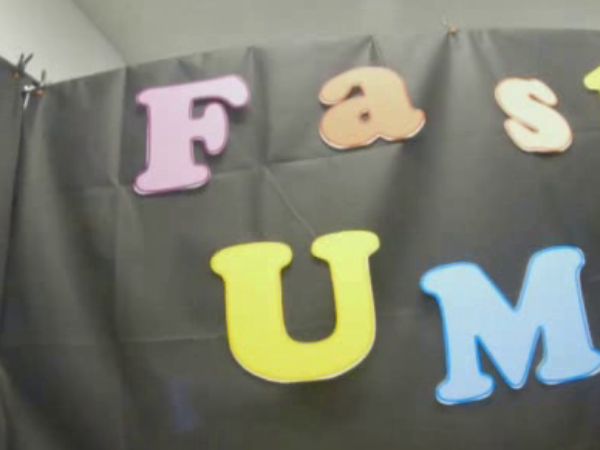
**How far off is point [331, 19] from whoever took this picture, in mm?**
3068 mm

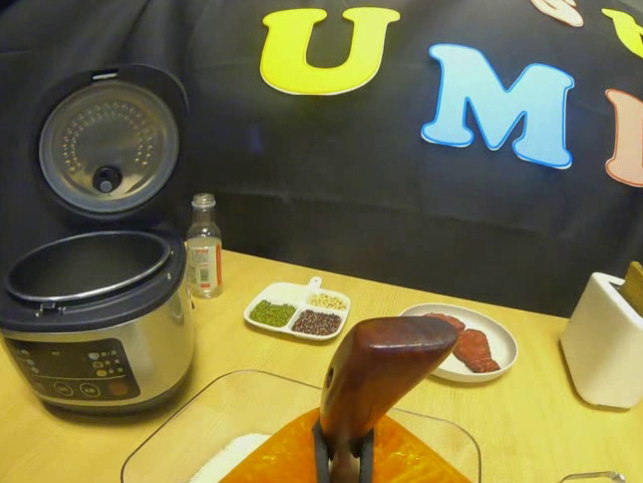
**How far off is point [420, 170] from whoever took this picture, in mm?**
698 mm

